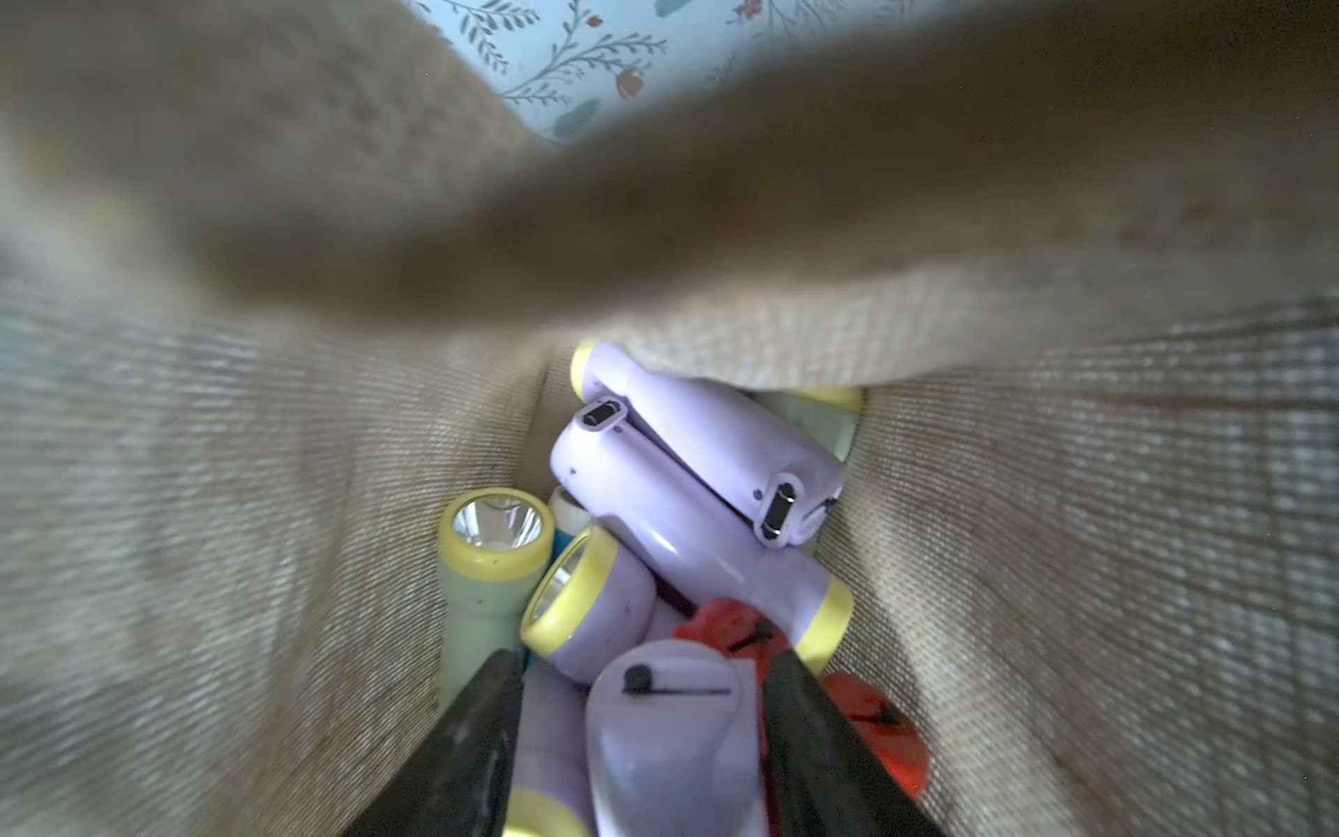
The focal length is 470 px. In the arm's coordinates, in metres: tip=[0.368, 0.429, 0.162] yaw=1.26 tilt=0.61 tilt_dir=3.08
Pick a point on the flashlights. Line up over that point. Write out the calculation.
Flashlights: pixel (695, 493)
Where the gripper would land: (687, 598)
Offset right in the picture ≈ 0.003 m
Offset up in the picture ≈ 0.033 m
Picture right, in the arm's axes = (cos(yaw), sin(yaw)) = (cos(1.26), sin(1.26)) = (0.306, 0.952)
Picture up, in the arm's axes = (-sin(yaw), cos(yaw)) = (-0.952, 0.306)
Move = offset right × picture right + offset up × picture up = 0.003 × (0.306, 0.952) + 0.033 × (-0.952, 0.306) = (-0.030, 0.013) m
Target = tip + move = (0.368, 0.429) + (-0.030, 0.013) = (0.338, 0.442) m
Distance to move = √((-0.030)² + 0.013²) = 0.033 m
Lined up to begin with (within 0.02 m)? 0.033 ≥ 0.02, so no
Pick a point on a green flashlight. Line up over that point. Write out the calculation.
Green flashlight: pixel (486, 573)
Where the gripper would land: (687, 598)
Offset right in the picture ≈ -0.075 m
Offset up in the picture ≈ 0.004 m
Picture right, in the arm's axes = (cos(yaw), sin(yaw)) = (cos(1.26), sin(1.26)) = (0.306, 0.952)
Picture up, in the arm's axes = (-sin(yaw), cos(yaw)) = (-0.952, 0.306)
Move = offset right × picture right + offset up × picture up = -0.075 × (0.306, 0.952) + 0.004 × (-0.952, 0.306) = (-0.027, -0.070) m
Target = tip + move = (0.368, 0.429) + (-0.027, -0.070) = (0.341, 0.359) m
Distance to move = √((-0.027)² + (-0.070)²) = 0.075 m
Lined up to begin with (within 0.02 m)? 0.075 ≥ 0.02, so no
